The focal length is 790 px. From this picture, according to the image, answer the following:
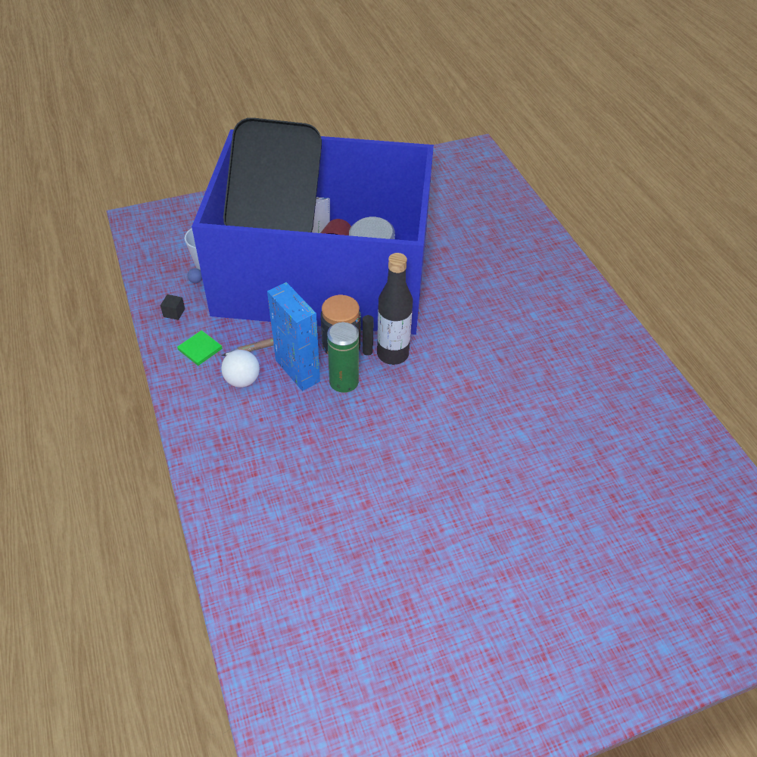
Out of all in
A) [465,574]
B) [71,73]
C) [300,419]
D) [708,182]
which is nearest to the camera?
[465,574]

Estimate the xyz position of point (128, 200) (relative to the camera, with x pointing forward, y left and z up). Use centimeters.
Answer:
(273.6, 86.8, 61.9)

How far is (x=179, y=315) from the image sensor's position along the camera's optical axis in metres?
1.518

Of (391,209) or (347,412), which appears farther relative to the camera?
(391,209)

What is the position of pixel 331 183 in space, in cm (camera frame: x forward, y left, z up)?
(161.0, 9.7, 39.8)

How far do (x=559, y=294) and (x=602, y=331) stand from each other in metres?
0.122

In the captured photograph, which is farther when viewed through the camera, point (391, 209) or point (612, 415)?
point (391, 209)

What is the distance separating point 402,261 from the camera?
1293 millimetres

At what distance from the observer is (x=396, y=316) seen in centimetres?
135.8

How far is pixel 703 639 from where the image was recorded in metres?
1.131

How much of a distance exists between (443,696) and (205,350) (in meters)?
0.740

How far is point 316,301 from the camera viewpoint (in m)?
1.465

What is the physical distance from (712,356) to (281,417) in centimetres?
149.8

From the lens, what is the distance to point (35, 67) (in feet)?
10.794

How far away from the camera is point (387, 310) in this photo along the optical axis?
4.438ft

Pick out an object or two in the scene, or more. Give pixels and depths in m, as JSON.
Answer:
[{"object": "can", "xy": [343, 356], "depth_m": 1.331}, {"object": "cube", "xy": [172, 306], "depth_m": 1.495}]

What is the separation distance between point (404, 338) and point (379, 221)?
23.1 centimetres

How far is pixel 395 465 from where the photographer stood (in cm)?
131.2
